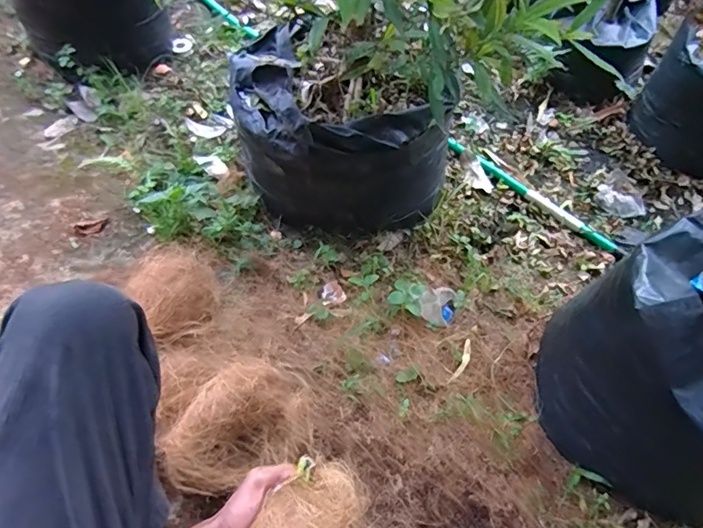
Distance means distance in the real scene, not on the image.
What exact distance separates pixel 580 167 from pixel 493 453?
706 millimetres

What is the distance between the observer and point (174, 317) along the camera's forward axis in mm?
688

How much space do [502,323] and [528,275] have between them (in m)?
0.133

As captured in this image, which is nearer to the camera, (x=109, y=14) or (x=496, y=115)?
(x=109, y=14)

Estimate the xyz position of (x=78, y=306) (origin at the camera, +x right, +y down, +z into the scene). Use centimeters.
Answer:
(-20.4, 3.2, 36.2)

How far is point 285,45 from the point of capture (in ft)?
2.811

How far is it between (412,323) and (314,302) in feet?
0.549

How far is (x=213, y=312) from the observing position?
71.5cm

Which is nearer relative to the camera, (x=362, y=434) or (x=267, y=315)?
(x=362, y=434)

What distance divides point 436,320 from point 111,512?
52.5 cm

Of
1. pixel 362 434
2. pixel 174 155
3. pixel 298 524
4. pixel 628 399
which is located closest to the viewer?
pixel 298 524

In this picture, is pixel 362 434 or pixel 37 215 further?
pixel 37 215

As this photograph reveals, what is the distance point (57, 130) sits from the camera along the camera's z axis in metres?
1.031

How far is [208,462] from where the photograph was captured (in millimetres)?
581

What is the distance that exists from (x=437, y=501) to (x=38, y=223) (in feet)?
2.635

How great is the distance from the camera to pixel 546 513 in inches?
25.19

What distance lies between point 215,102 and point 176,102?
0.084 meters

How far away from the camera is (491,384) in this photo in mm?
739

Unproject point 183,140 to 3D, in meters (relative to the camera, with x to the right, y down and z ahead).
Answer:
(-0.355, -0.260, 1.021)

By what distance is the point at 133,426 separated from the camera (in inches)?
15.03

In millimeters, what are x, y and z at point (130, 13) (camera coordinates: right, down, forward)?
(-471, -534, 1037)

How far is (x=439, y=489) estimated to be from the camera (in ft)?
2.120

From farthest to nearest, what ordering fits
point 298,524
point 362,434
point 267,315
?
point 267,315 → point 362,434 → point 298,524
